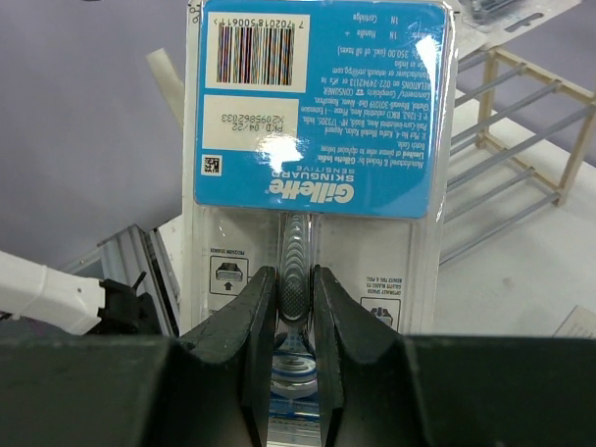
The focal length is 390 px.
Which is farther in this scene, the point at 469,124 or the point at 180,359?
the point at 469,124

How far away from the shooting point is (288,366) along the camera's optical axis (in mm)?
144

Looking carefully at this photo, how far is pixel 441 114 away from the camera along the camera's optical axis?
0.406 ft

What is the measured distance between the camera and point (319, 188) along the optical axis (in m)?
0.13

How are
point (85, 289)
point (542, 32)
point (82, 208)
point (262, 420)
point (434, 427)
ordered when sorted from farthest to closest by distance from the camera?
point (82, 208) → point (542, 32) → point (85, 289) → point (262, 420) → point (434, 427)

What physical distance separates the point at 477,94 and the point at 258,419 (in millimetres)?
569

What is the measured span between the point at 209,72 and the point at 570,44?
2.112 feet

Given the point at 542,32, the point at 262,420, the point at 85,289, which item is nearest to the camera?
the point at 262,420

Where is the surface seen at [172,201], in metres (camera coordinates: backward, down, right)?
(-0.833, -0.048, -0.273)

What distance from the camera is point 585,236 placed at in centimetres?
56.2

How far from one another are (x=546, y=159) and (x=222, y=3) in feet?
2.30

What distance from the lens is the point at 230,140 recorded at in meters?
0.13

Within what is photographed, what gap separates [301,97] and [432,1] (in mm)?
50

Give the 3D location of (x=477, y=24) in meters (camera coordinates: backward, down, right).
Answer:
(-0.328, -0.172, 0.155)

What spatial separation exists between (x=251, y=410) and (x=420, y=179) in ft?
0.29

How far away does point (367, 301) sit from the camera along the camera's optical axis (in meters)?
0.15

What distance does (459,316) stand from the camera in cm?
54.2

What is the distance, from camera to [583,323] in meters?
0.43

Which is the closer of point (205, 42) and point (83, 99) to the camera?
point (205, 42)

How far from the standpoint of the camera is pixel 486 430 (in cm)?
2.9

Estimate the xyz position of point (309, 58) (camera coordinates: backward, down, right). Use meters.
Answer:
(-0.122, -0.053, 0.004)

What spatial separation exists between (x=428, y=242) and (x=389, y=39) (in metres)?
0.07

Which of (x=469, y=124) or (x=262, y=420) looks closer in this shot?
(x=262, y=420)
